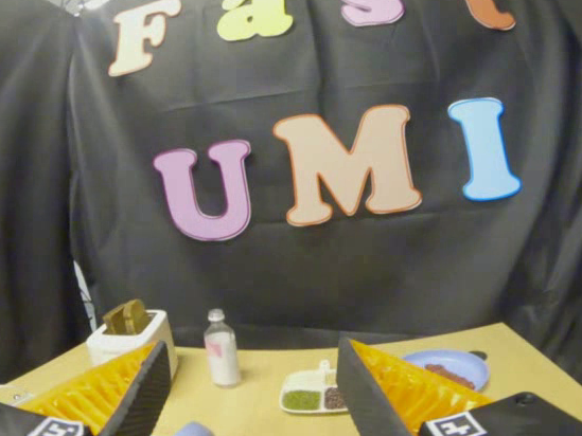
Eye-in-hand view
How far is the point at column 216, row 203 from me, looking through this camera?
Maybe 0.951 m.

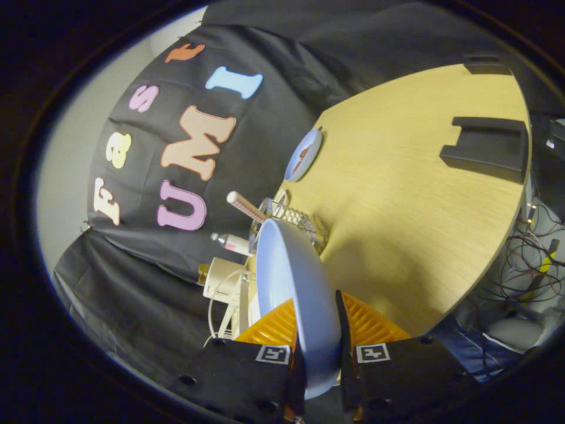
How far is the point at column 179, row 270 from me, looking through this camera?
Maybe 1.100 m.

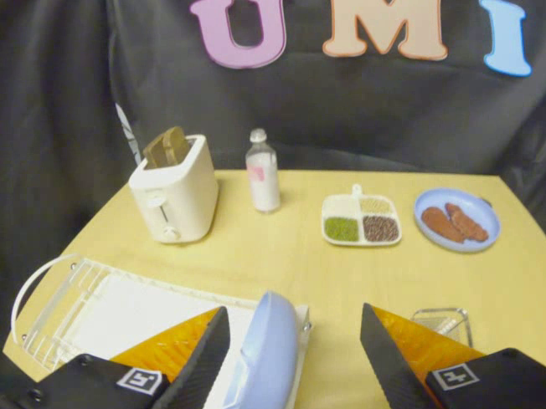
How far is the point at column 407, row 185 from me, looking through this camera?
Maybe 0.627 m.

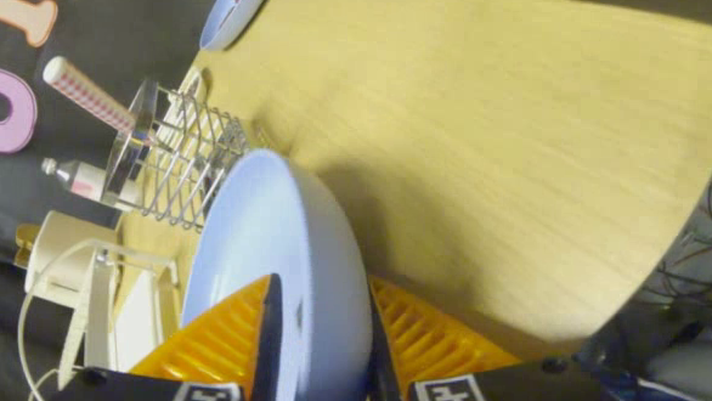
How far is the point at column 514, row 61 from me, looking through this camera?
Maybe 0.161 m.

